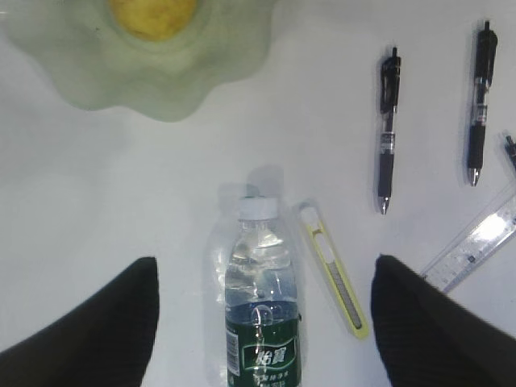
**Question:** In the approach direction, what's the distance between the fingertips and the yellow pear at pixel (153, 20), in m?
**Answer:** 0.221 meters

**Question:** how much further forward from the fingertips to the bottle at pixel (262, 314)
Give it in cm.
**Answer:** 14.3 centimeters

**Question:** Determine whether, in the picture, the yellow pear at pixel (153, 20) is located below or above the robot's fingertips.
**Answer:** above

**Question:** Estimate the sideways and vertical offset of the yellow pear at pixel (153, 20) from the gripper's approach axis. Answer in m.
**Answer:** 0.082 meters to the left, then 0.077 meters up

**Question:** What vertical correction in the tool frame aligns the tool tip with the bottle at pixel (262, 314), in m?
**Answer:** 0.130 meters down

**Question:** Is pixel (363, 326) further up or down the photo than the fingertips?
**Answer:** down

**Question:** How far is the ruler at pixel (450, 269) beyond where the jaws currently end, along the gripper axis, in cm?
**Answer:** 20.7 centimeters

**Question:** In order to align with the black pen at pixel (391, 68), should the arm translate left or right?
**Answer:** right

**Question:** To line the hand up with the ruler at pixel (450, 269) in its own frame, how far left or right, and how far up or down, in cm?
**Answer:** 16.9 centimeters to the right, then 13.2 centimeters down

